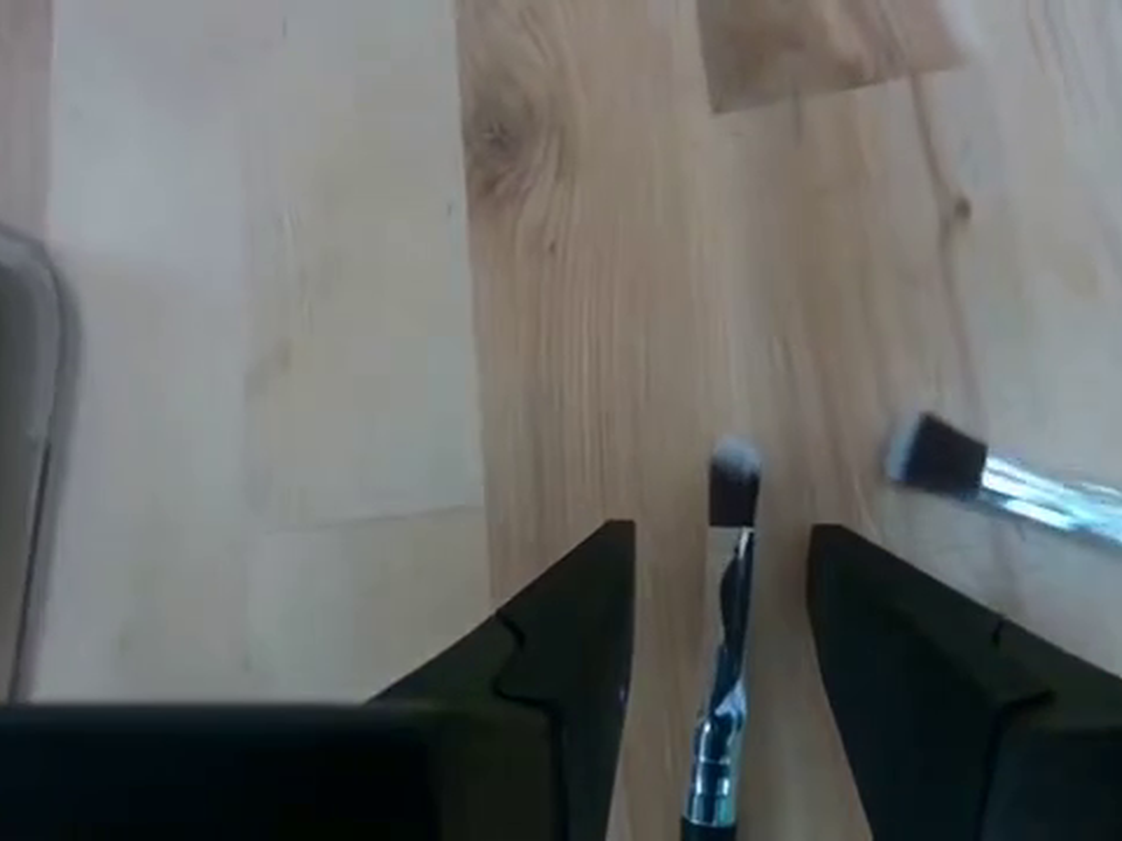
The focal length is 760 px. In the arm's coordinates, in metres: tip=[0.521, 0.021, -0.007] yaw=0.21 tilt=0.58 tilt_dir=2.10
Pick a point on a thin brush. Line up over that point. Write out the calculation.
Thin brush: pixel (732, 491)
Going straight down, the gripper lands at: (726, 552)
Offset right in the image ≈ 0.001 m
Offset up in the image ≈ 0.009 m
Image right, in the arm's axes = (cos(yaw), sin(yaw)) = (cos(0.21), sin(0.21)) = (0.978, 0.208)
Image up, in the arm's axes = (-sin(yaw), cos(yaw)) = (-0.208, 0.978)
Move = offset right × image right + offset up × image up = 0.001 × (0.978, 0.208) + 0.009 × (-0.208, 0.978) = (-0.001, 0.009) m
Target = tip + move = (0.521, 0.021) + (-0.001, 0.009) = (0.520, 0.030) m
Length of the move = √((-0.001)² + 0.009²) = 0.009 m
Lined up to begin with (within 0.02 m)? 0.009 < 0.02, so yes
